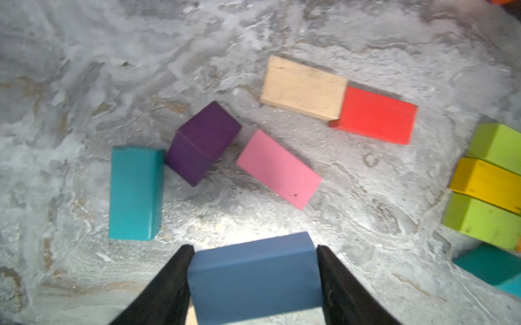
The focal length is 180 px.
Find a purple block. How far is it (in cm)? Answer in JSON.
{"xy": [203, 142], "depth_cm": 11.6}
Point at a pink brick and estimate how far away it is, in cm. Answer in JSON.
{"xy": [279, 168], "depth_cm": 13.3}
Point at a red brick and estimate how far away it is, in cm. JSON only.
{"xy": [375, 115], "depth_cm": 13.7}
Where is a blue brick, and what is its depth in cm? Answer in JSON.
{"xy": [253, 276], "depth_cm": 8.1}
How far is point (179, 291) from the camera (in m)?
0.077
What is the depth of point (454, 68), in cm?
15.6
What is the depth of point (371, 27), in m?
0.146
